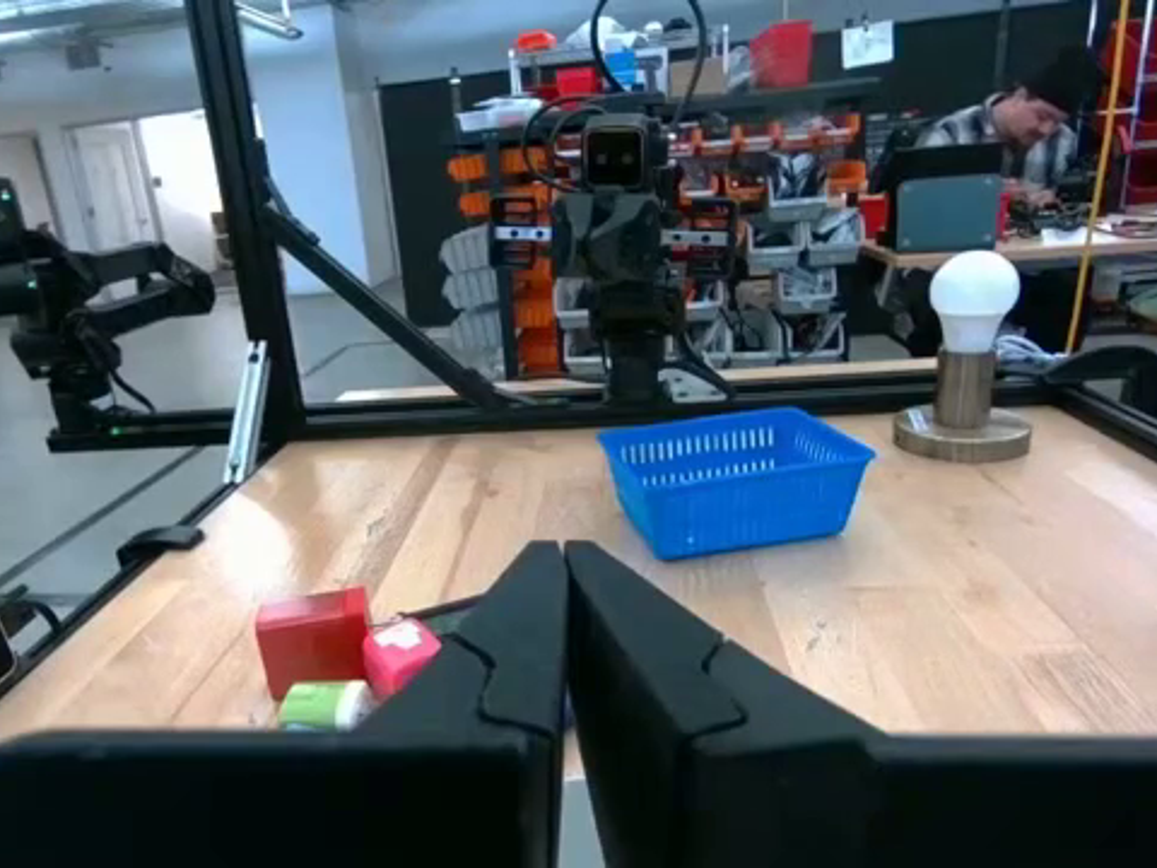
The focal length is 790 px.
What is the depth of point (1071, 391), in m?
0.672
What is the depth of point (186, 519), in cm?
63.5
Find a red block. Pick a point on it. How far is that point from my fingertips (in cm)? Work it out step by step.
Where the fingertips would meet: pixel (559, 571), depth ≈ 10.9 cm
Red block: pixel (312, 628), depth ≈ 38.5 cm
Forward = object depth - fingertip depth = 38.5 - 10.9 = 27.6 cm
Right of the fingertips ≈ -9.5 cm
Down from the fingertips ≈ 7.5 cm
Total distance = sqrt(forward^2 + right^2 + down^2) = sqrt(27.6^2 + (-9.5)^2 + 7.5^2) = 30.1 cm
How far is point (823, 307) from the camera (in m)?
2.104
